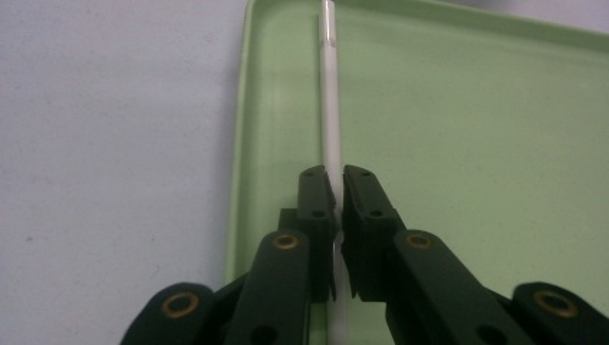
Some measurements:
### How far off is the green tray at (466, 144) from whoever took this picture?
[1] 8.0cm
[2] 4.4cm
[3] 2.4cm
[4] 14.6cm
[4]

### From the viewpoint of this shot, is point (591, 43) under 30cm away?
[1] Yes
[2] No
[1]

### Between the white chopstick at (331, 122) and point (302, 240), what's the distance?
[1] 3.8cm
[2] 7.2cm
[2]

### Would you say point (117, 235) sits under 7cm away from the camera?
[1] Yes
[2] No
[2]

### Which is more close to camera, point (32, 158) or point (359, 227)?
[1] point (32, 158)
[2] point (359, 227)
[2]

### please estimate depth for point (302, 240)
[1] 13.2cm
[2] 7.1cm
[2]

